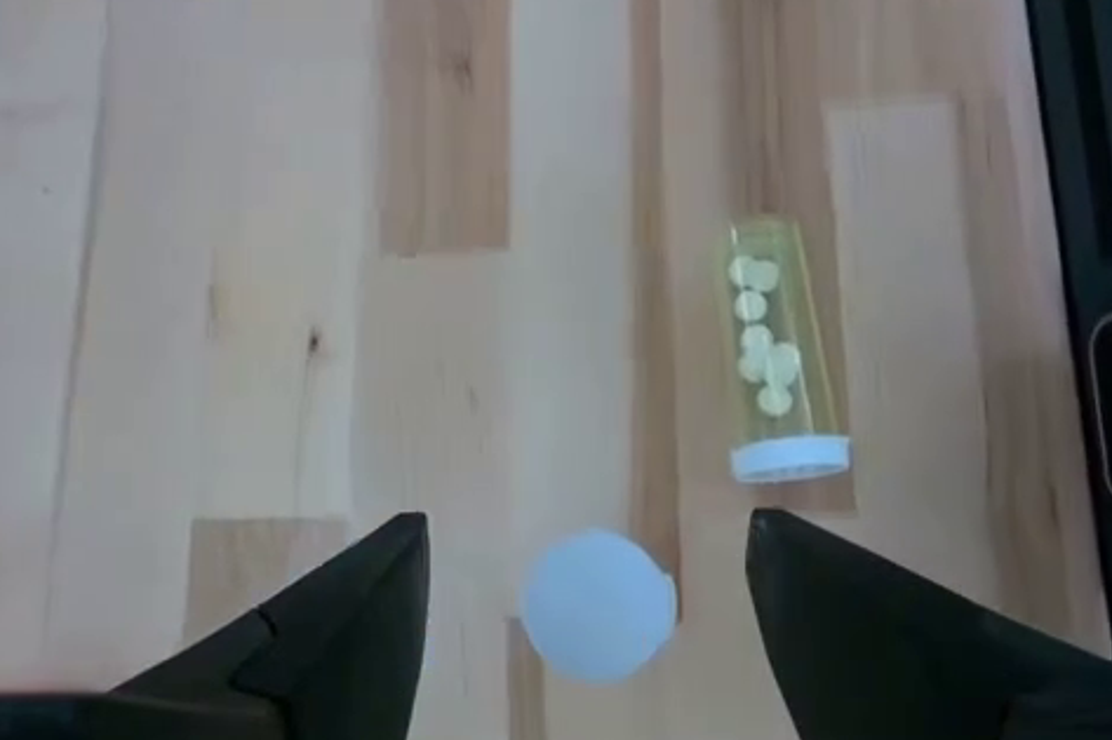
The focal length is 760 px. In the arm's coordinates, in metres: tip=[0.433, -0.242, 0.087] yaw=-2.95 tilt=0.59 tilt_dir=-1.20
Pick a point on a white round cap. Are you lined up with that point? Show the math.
White round cap: pixel (595, 595)
Spot straight below the gripper: (592, 555)
Error right in the picture ~ 0.000 m
Error up in the picture ~ -0.006 m
Picture right, in the arm's axes = (cos(yaw), sin(yaw)) = (cos(-2.95), sin(-2.95)) = (-0.982, -0.190)
Picture up, in the arm's axes = (-sin(yaw), cos(yaw)) = (0.190, -0.982)
Move = error right * picture right + error up * picture up = 0.000 * (-0.982, -0.190) + (-0.006) * (0.190, -0.982) = (-0.001, 0.006) m
Goal = tip + move = (0.433, -0.242) + (-0.001, 0.006) = (0.432, -0.236) m
Distance to move = sqrt((-0.001)**2 + 0.006**2) = 0.006 m
Lined up (within 0.02 m)? 0.006 < 0.02, so yes
